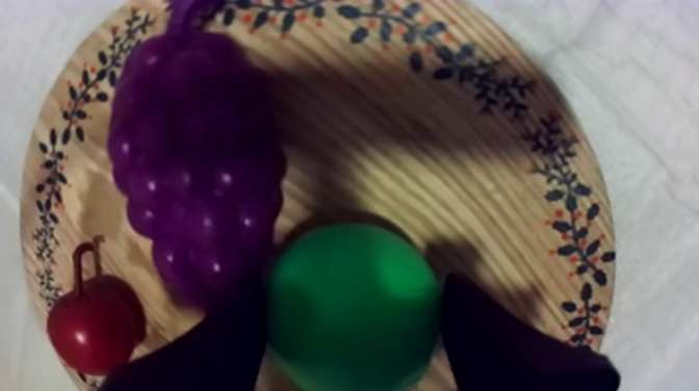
What's the camera depth reading for the spot at (238, 187), in m? Digits only. 0.128
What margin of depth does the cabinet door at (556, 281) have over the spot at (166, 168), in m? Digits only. Cabinet door not found
How far back from the lens is the small red fruit, in m? Digits only. 0.160
distance camera the spot at (672, 206)
Give it in m. Digits only. 0.156
